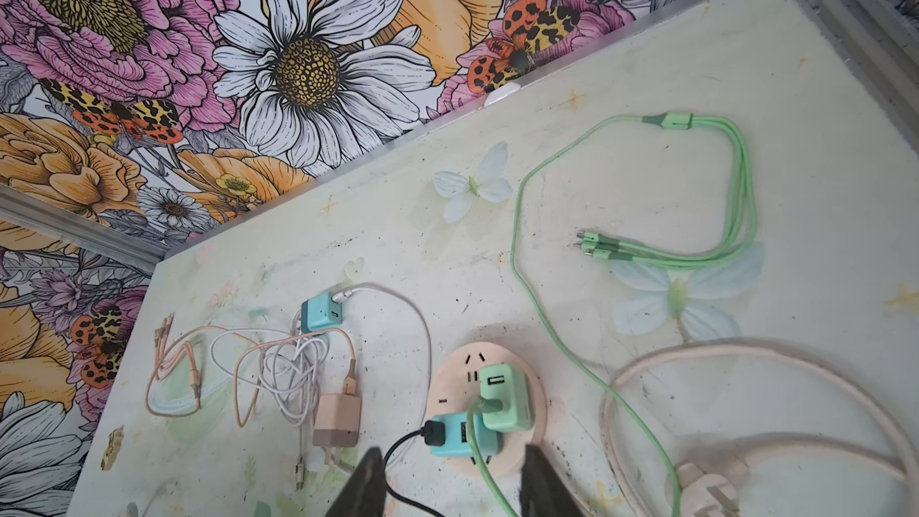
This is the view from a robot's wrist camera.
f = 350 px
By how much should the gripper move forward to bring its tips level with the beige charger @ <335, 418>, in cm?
19.1

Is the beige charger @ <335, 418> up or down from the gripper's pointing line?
down

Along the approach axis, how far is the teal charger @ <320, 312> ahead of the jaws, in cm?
30.5

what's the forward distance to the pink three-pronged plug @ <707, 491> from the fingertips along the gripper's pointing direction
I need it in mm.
78

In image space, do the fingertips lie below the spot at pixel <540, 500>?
no

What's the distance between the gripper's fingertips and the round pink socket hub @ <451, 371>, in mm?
228

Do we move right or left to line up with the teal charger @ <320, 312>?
left

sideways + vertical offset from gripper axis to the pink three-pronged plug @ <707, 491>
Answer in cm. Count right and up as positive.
+16.7, -13.7

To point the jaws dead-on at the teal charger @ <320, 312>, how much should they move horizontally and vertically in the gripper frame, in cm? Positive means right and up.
-15.8, -16.0

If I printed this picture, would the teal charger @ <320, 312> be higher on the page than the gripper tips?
yes

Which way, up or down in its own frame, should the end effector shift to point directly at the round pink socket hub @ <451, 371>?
down

